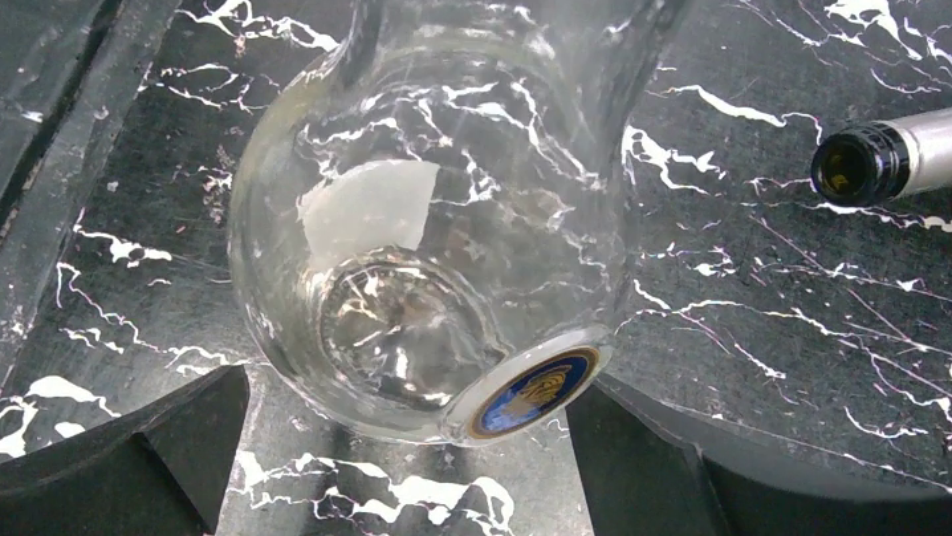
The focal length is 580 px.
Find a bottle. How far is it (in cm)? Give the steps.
Position in the image: (885, 161)
Edge pixels: (889, 121), (898, 197)
Size in pixels = √((898 - 889)² + (197 - 121)²) = 77 px
Physical size ≈ 2.6 cm
Depth = focal length · physical size / size in pixels = 580 · 2.6 / 77 = 19.6 cm
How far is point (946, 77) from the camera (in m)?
0.315
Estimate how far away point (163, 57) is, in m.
0.276
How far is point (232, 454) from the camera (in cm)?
13.9
